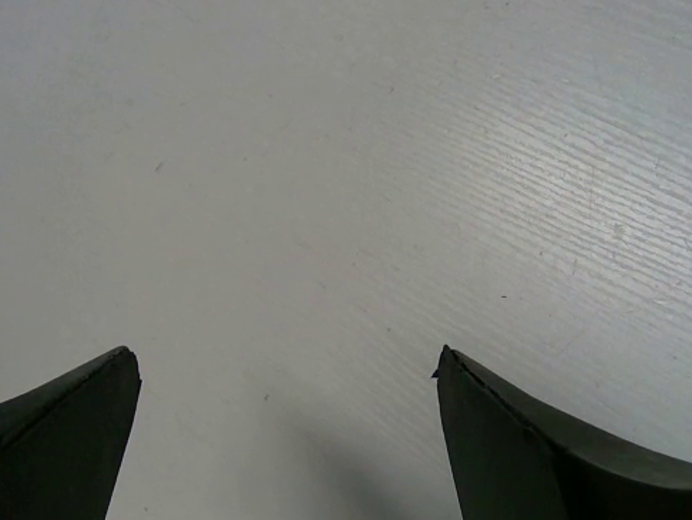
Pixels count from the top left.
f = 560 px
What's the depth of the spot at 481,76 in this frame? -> 249 mm.
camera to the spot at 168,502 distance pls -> 289 mm.
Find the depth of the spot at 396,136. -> 261 mm.
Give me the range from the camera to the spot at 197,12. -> 316 mm.
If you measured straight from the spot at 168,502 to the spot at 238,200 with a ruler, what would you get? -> 167 mm.
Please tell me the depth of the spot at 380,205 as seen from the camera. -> 260 mm.
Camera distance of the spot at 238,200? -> 291 mm.
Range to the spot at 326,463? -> 256 mm.
